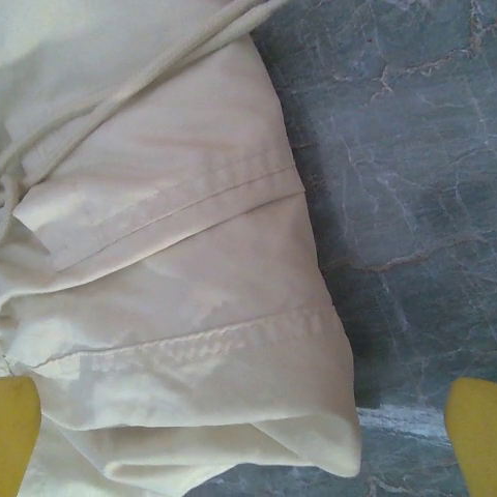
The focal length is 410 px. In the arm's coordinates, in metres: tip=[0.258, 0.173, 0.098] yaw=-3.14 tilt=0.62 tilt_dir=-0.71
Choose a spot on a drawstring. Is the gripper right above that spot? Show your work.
Drawstring: at (241, 16)
Going straight down, the gripper lands at: (304, 348)
Offset right in the picture: about -0.026 m
Offset up in the picture: about 0.111 m
Picture right, in the arm's axes = (cos(yaw), sin(yaw)) = (cos(-3.14), sin(-3.14)) = (-1.000, -0.002)
Picture up, in the arm's axes = (-sin(yaw), cos(yaw)) = (0.002, -1.000)
Move = offset right * picture right + offset up * picture up = -0.026 * (-1.000, -0.002) + 0.111 * (0.002, -1.000) = (0.026, -0.111) m
Target = tip + move = (0.258, 0.173) + (0.026, -0.111) = (0.284, 0.062) m
Distance to move = sqrt(0.026^2 + (-0.111)^2) = 0.114 m
Lined up (within 0.02 m)? 0.114 >= 0.02, so no
